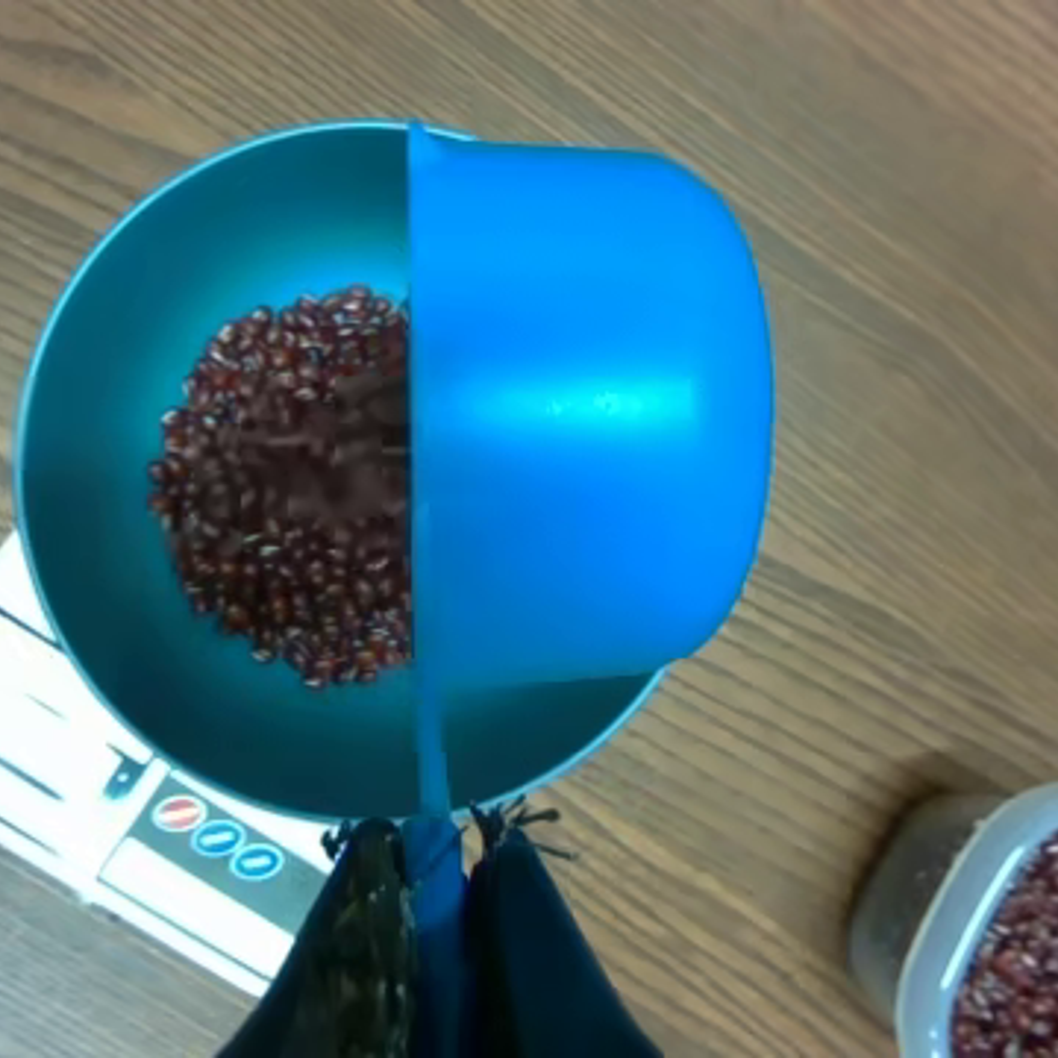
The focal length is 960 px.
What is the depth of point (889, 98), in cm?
36.5
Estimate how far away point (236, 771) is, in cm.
22.6
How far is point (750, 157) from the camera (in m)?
0.354
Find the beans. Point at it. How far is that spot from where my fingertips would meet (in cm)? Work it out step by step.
Where the fingertips would meet: pixel (465, 874), depth: about 9.5 cm
Beans: pixel (283, 504), depth: about 27.1 cm
Ahead = object depth - fingertip depth = 27.1 - 9.5 = 17.6 cm
Right of the fingertips: about -5.2 cm
Down from the fingertips: about -4.1 cm
Distance = sqrt(ahead^2 + right^2 + down^2) = sqrt(17.6^2 + (-5.2)^2 + (-4.1)^2) = 18.8 cm
